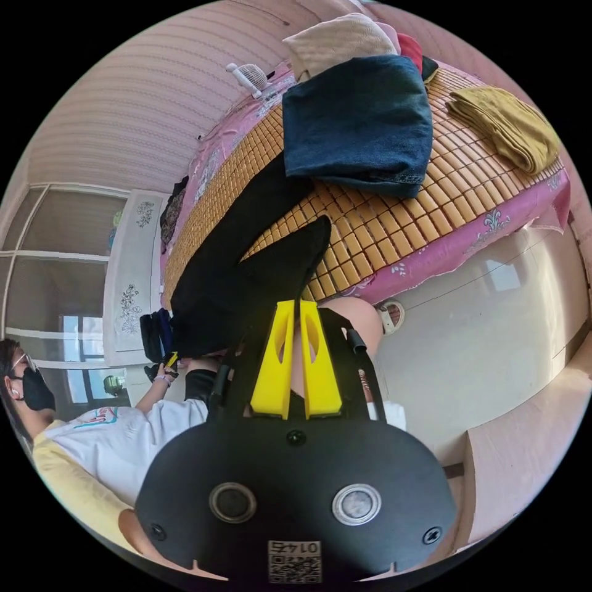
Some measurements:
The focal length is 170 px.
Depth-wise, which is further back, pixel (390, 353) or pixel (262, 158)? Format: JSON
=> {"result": "pixel (390, 353)"}
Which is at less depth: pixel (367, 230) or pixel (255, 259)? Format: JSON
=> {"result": "pixel (367, 230)"}
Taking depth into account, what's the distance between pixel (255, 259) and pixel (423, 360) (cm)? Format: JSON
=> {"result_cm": 74.7}
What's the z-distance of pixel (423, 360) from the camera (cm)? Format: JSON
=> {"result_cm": 58.9}
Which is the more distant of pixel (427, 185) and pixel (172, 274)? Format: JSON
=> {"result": "pixel (172, 274)"}
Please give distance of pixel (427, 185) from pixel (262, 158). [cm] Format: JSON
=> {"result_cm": 51.4}
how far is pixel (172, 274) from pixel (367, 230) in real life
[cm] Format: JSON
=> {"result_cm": 126.3}
